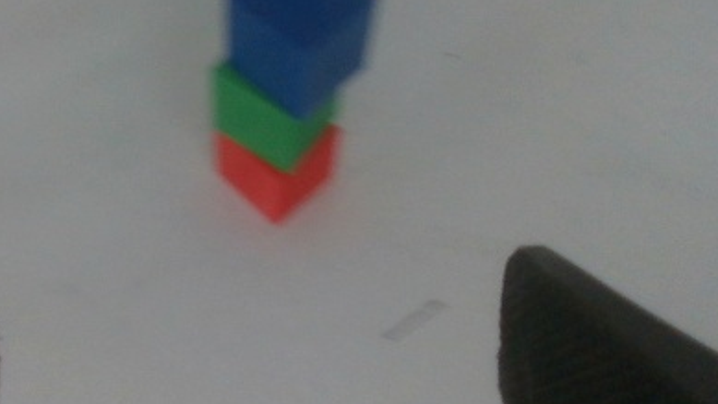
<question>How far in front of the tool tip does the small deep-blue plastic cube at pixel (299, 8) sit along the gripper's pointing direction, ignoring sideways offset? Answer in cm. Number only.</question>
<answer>27.3</answer>
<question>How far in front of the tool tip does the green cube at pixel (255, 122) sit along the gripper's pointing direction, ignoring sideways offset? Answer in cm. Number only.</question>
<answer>30.1</answer>
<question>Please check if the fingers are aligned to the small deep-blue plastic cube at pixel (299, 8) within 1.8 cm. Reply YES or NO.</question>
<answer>NO</answer>
